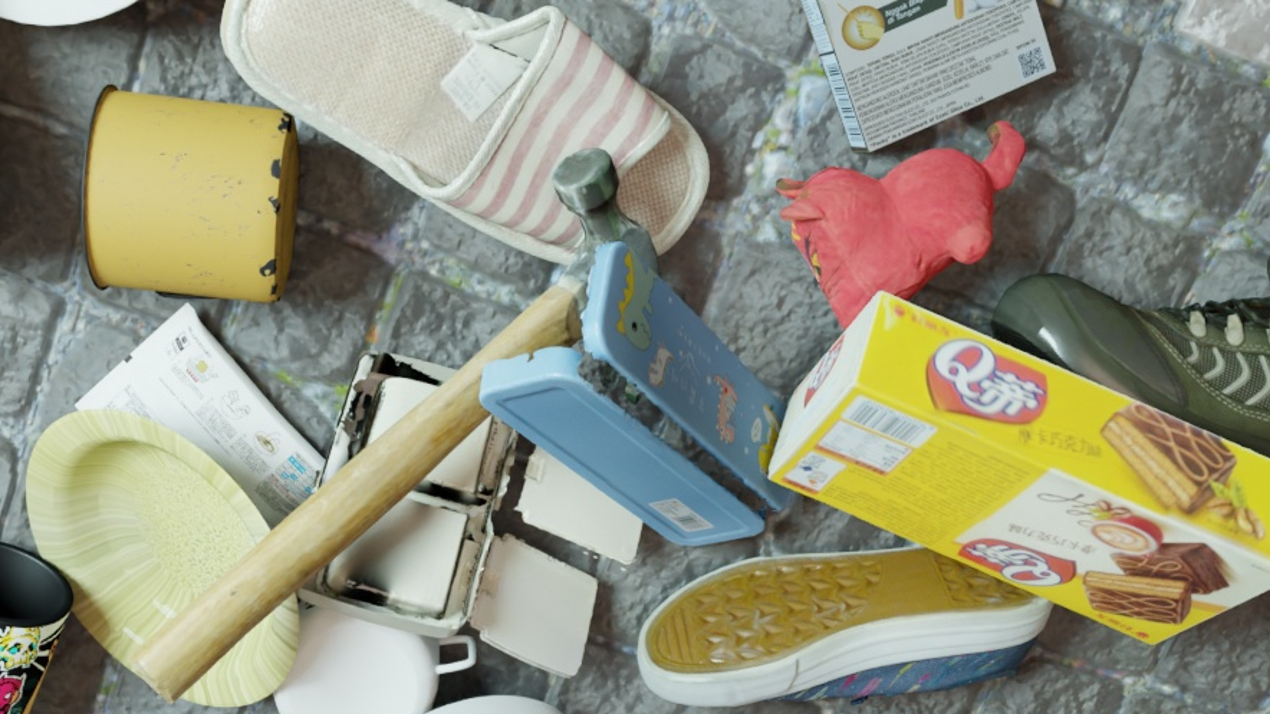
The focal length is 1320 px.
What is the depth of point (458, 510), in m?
0.692
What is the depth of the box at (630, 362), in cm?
68.4
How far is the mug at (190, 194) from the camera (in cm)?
67.7
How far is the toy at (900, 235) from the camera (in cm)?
67.7
